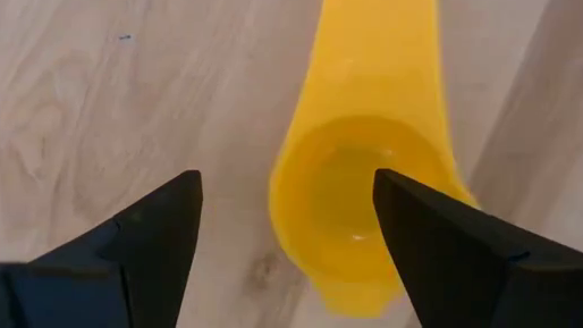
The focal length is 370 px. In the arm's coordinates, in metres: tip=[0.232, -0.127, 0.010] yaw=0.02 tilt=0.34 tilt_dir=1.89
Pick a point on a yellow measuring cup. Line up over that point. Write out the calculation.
Yellow measuring cup: pixel (361, 209)
Where the gripper would land: (291, 179)
Offset right in the picture ≈ 0.025 m
Offset up in the picture ≈ -0.009 m
Picture right, in the arm's axes = (cos(yaw), sin(yaw)) = (cos(0.02), sin(0.02)) = (1.000, 0.020)
Picture up, in the arm's axes = (-sin(yaw), cos(yaw)) = (-0.020, 1.000)
Move = offset right × picture right + offset up × picture up = 0.025 × (1.000, 0.020) + (-0.009) × (-0.020, 1.000) = (0.025, -0.008) m
Goal = tip + move = (0.232, -0.127) + (0.025, -0.008) = (0.257, -0.135) m
Length of the move = √(0.025² + (-0.008)²) = 0.026 m
Lined up to begin with (within 0.02 m)? 0.026 ≥ 0.02, so no
